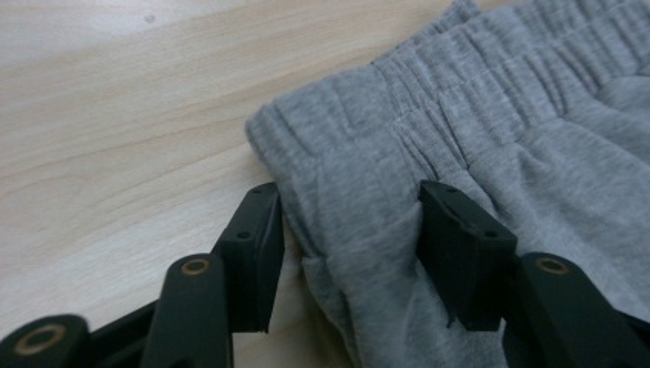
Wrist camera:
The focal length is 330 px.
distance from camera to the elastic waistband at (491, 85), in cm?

Its depth is about 14.3 centimetres.

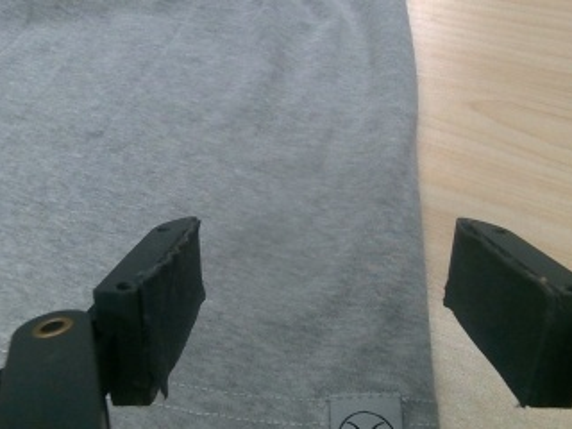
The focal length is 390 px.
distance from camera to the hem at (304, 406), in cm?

Its depth is about 12.0 centimetres.

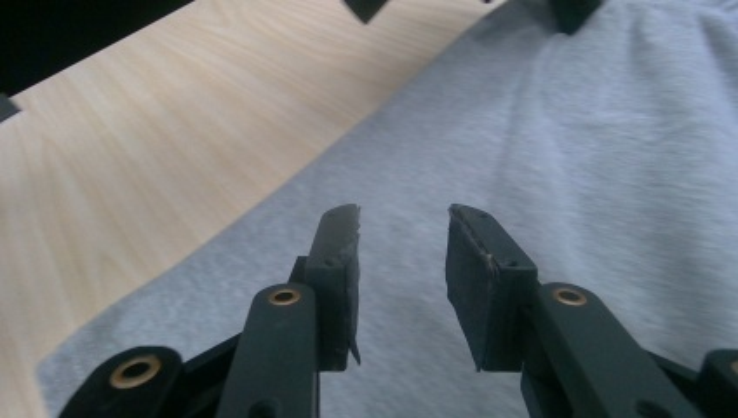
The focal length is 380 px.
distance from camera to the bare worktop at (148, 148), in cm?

Its depth is about 24.9 centimetres.

